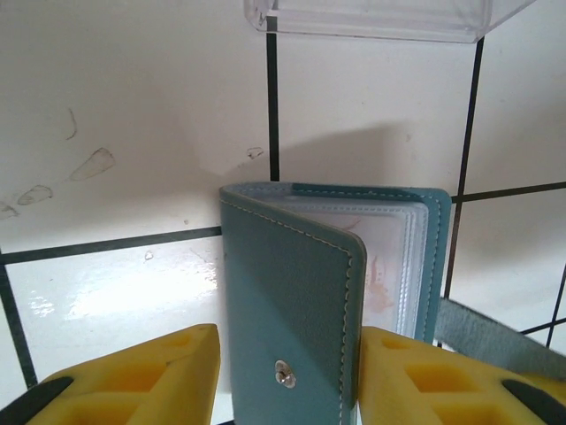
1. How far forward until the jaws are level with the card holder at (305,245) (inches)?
Something like 0.2 inches.
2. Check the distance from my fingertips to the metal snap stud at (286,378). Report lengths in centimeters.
2.0 centimeters, roughly.
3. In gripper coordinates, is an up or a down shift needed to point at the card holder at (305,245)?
Move up.
